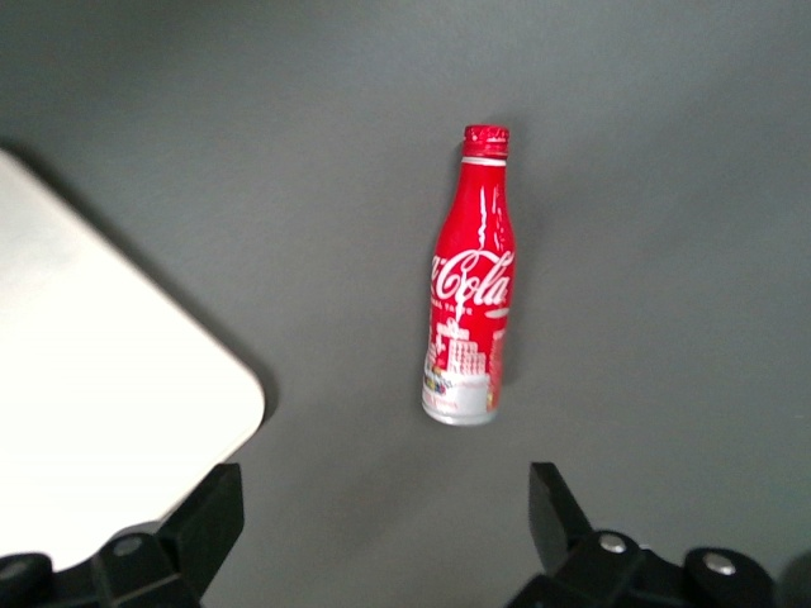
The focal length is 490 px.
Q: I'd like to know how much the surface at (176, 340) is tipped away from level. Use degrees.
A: 0 degrees
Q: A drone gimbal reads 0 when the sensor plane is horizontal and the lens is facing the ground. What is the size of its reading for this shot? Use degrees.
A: 15 degrees
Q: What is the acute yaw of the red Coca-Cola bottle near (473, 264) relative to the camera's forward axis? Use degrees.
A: 3 degrees
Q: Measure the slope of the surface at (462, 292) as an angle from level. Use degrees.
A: 18 degrees
